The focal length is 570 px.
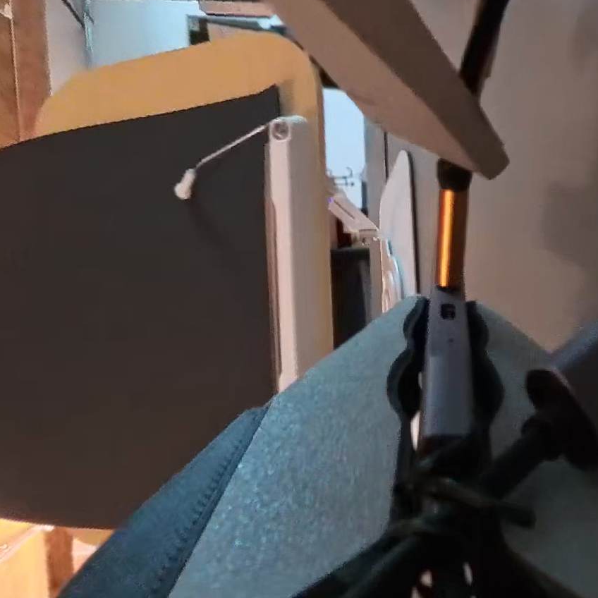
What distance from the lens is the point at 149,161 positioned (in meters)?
0.441

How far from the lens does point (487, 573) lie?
69 mm

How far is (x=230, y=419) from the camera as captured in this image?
391 millimetres

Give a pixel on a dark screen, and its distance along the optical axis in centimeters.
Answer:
(80, 318), 47.0 centimeters

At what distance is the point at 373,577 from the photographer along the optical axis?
65 mm

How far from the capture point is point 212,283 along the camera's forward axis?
1.329 feet

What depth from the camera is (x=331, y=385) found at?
101mm

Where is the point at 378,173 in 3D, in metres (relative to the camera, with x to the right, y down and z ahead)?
(0.089, -0.130, 0.612)

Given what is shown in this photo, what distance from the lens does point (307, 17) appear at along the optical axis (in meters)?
0.090

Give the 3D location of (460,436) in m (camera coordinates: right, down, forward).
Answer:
(0.024, 0.020, 0.079)

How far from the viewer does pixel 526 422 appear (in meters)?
0.080
